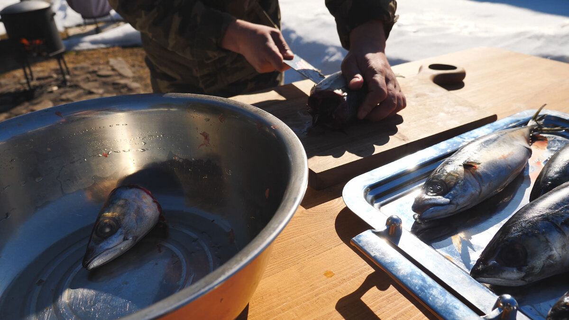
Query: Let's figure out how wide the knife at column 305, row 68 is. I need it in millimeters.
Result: 22 millimeters
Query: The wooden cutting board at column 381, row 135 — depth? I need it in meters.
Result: 0.789 meters
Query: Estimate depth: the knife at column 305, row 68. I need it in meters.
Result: 0.862 meters
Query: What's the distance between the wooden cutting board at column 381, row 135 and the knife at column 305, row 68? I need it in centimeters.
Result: 17.8 centimeters
